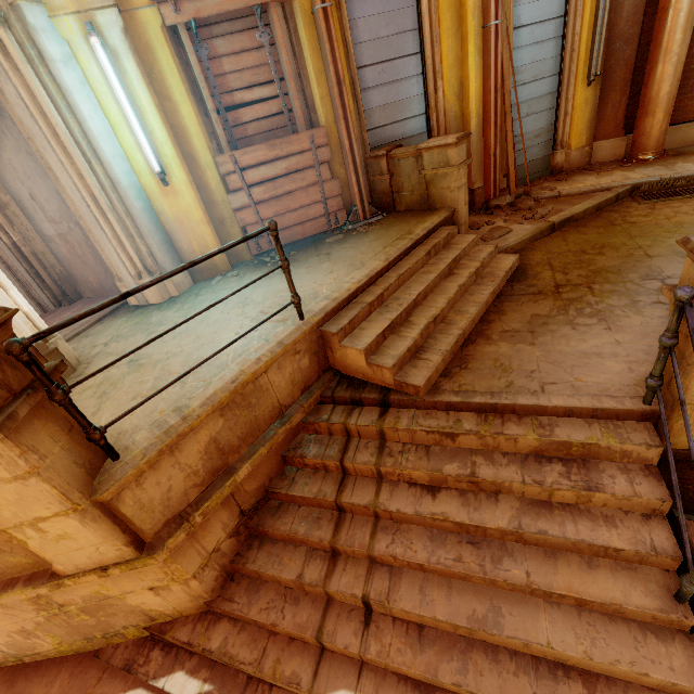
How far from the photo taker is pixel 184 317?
4395 mm

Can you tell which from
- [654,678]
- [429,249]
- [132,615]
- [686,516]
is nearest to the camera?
[654,678]

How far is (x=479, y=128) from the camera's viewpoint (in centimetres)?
604

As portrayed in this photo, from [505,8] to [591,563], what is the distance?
25.1 feet

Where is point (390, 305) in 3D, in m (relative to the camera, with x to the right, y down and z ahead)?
(0.50, -0.48, 3.97)

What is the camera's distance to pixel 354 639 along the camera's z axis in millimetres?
2742

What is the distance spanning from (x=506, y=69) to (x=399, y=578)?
23.9 feet

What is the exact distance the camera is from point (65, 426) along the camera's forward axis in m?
2.20

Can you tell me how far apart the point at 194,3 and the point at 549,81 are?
630 centimetres

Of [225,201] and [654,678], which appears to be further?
[225,201]

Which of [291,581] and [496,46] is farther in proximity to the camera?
[496,46]

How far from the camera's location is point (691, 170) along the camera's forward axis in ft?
19.1

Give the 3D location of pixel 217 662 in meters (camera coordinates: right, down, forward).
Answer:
(-1.17, 2.84, 3.12)

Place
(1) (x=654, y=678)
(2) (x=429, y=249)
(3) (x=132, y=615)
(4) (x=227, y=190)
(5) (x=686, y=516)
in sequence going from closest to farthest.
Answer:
(1) (x=654, y=678), (5) (x=686, y=516), (3) (x=132, y=615), (2) (x=429, y=249), (4) (x=227, y=190)

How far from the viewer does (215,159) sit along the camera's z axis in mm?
4957

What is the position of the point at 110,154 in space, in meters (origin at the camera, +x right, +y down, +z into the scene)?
(-2.90, -2.36, 4.25)

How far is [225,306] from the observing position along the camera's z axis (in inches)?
173

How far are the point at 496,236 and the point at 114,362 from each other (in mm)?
5390

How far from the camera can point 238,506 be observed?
322 centimetres

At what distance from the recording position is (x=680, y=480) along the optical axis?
2809mm

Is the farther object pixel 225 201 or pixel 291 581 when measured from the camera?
pixel 225 201

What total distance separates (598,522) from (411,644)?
1669 millimetres

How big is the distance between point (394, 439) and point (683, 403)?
6.84ft
